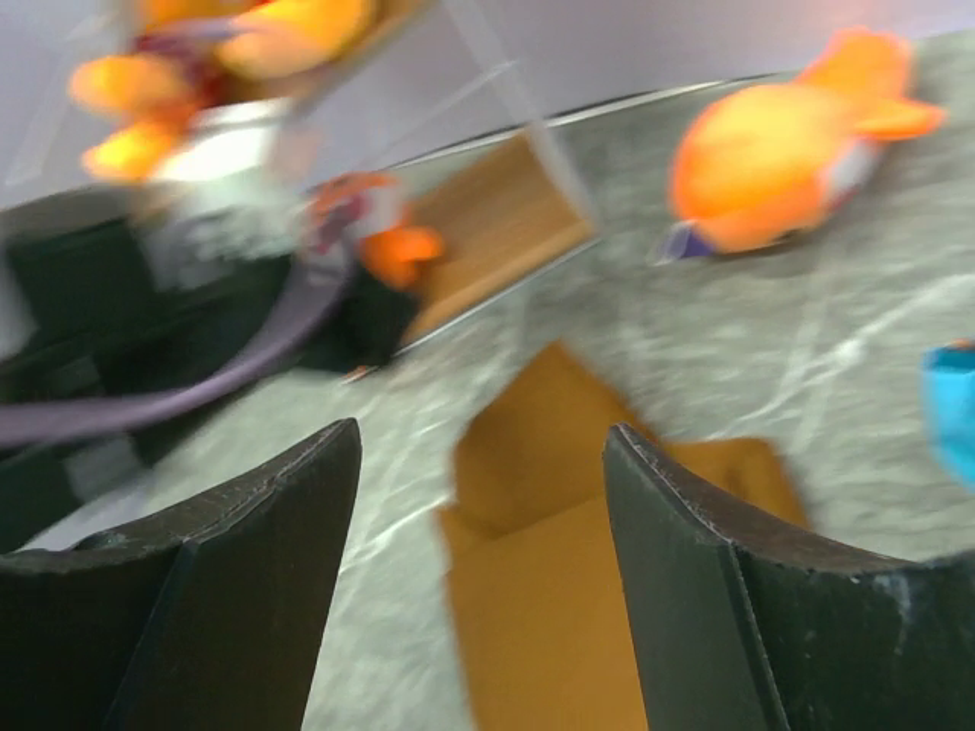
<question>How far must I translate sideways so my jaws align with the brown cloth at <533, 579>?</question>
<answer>0.026 meters to the right</answer>
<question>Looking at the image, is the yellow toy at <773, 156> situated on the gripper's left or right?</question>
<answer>Right</answer>
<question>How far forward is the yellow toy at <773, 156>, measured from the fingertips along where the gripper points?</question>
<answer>0.257 meters</answer>
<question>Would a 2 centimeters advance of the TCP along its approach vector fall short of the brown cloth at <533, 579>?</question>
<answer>Yes</answer>
